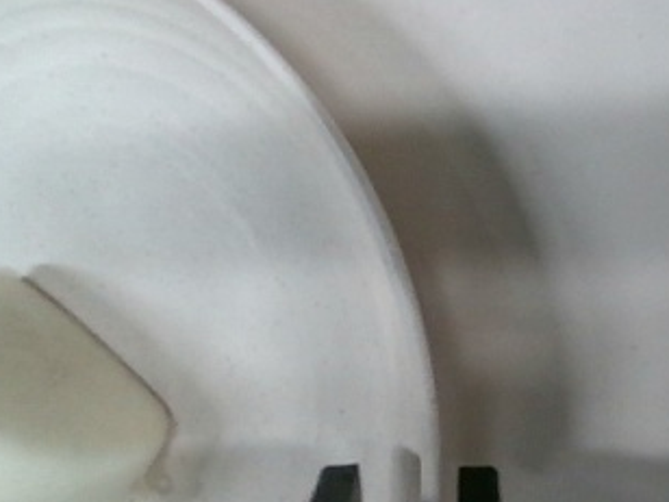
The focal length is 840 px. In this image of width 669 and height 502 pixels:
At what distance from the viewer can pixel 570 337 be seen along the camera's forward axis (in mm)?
153

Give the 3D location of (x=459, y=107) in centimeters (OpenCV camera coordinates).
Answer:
(2.4, -2.7, 15.7)

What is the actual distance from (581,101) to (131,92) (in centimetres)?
9.8

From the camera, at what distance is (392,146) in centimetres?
16.6

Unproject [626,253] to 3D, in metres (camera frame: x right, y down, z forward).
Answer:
(0.052, 0.000, 0.145)

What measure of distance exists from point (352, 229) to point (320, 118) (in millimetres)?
23

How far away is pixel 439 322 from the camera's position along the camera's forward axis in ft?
0.547

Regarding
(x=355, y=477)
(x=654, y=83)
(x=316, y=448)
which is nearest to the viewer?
(x=654, y=83)

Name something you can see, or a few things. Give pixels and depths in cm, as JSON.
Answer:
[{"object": "bun", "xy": [14, 433], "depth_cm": 18.2}]

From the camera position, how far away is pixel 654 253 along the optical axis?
0.142 m

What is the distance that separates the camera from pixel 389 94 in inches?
6.49

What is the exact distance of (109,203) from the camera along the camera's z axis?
7.79 inches

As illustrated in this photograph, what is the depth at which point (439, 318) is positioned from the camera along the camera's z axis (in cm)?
16.6

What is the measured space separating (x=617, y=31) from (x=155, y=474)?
146 mm

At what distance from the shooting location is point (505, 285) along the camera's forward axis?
158 mm

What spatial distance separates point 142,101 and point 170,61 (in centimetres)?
1.2

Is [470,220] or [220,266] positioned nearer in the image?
[470,220]

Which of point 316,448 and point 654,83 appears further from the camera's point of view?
point 316,448
